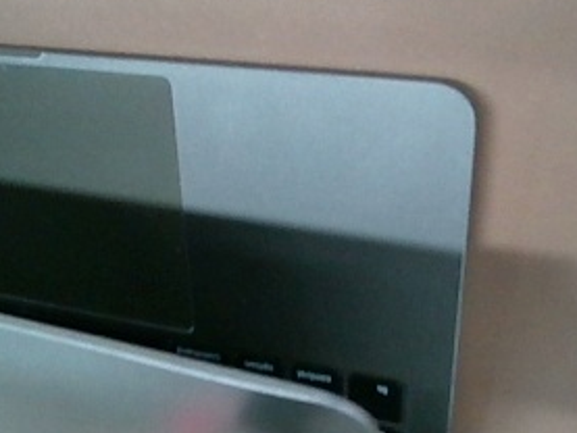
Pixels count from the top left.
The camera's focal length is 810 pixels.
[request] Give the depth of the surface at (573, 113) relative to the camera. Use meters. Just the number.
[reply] 0.198
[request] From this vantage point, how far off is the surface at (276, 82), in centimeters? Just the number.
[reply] 21.3
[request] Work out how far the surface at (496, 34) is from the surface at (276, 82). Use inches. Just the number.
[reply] 2.3
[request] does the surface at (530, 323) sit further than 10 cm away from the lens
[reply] Yep.
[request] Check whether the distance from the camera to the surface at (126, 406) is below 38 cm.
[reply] Yep.
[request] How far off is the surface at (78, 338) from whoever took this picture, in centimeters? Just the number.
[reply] 18.5
